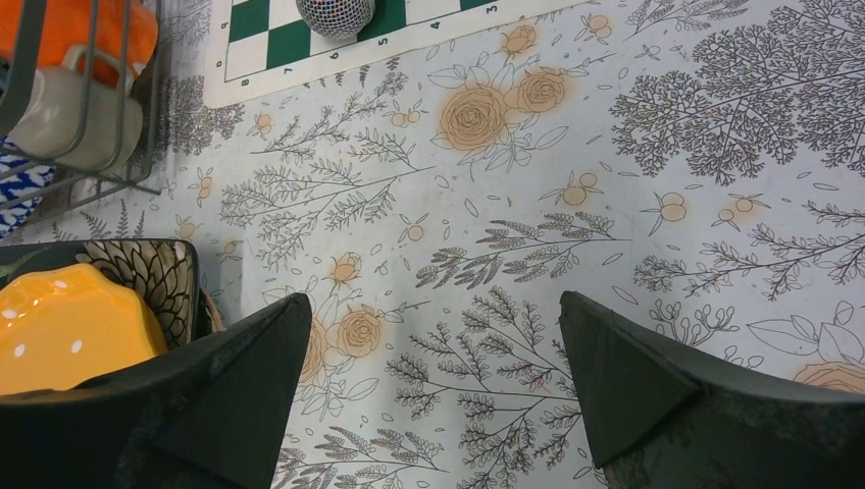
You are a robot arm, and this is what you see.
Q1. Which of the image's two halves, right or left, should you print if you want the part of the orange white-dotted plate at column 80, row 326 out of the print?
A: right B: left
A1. A

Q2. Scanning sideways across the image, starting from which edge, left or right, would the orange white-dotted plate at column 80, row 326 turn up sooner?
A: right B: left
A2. B

